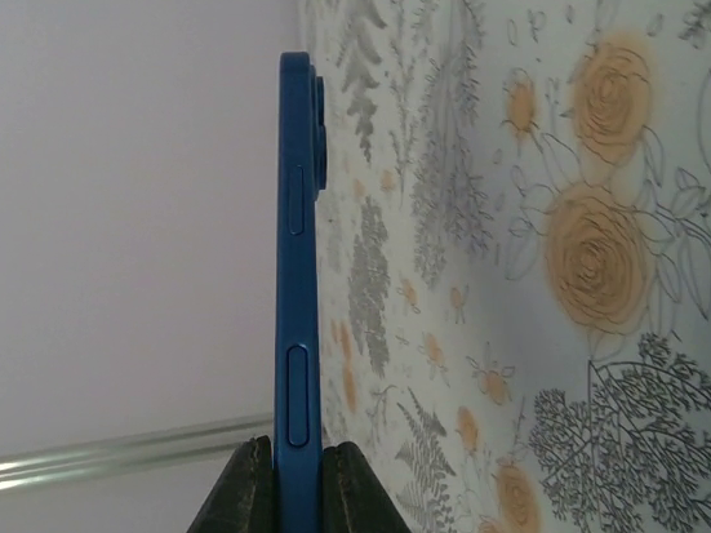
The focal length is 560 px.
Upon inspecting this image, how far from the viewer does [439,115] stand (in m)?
0.24

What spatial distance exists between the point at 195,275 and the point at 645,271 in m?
0.47

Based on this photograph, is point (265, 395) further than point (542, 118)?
Yes

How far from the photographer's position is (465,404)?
9.82 inches

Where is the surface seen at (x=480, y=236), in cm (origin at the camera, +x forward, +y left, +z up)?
(21.7, -4.6, 1.1)

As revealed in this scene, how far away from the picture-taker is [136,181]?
496 millimetres

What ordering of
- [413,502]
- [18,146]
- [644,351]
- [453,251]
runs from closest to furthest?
1. [644,351]
2. [453,251]
3. [413,502]
4. [18,146]

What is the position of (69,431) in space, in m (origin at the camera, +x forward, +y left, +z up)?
(0.590, 0.322, -0.186)

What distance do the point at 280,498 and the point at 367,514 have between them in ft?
0.07

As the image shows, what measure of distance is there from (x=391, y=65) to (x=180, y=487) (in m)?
0.50

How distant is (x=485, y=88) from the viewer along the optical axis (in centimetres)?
20.0

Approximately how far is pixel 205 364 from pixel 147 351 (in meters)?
0.07

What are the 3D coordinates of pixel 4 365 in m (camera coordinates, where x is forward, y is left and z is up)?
(0.534, 0.362, -0.103)

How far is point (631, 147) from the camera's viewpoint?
0.460 feet

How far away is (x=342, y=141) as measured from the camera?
38.8 cm

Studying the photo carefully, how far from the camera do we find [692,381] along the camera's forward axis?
0.434ft

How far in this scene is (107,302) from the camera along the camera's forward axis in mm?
539

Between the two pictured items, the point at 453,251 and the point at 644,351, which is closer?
the point at 644,351

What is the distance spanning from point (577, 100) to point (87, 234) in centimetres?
46.7

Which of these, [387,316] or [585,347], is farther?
[387,316]

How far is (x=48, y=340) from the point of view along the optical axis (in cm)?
53.7

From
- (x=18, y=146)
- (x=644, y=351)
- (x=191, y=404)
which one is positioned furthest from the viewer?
(x=191, y=404)
